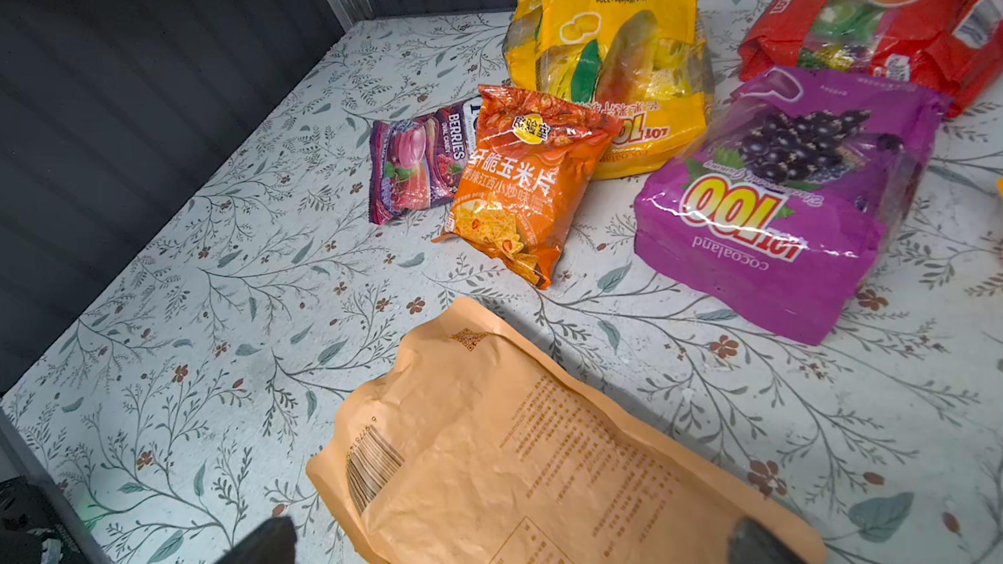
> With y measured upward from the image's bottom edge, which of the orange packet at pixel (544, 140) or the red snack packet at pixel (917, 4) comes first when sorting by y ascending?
The orange packet
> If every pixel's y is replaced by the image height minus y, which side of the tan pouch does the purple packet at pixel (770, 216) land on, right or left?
Right
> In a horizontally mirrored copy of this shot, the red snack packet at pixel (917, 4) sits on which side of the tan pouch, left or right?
Left
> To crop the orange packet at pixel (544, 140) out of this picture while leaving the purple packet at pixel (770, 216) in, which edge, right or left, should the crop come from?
Left
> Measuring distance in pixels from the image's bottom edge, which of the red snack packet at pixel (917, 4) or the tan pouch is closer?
The tan pouch
